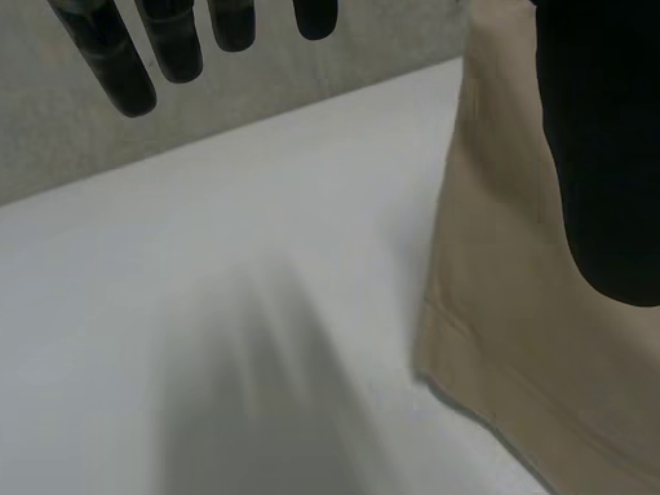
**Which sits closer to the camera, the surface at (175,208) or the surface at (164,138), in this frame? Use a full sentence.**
Comparing the surface at (175,208) with the surface at (164,138), the nearer to the camera is the surface at (175,208).

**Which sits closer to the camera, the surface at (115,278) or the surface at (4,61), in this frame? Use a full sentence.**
Comparing the surface at (115,278) with the surface at (4,61), the nearer to the camera is the surface at (115,278).

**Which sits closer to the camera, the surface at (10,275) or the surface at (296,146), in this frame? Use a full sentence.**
Comparing the surface at (10,275) with the surface at (296,146), the nearer to the camera is the surface at (10,275).

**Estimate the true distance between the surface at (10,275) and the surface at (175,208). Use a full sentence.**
The distance separating the surface at (10,275) and the surface at (175,208) is roughly 16.3 cm.

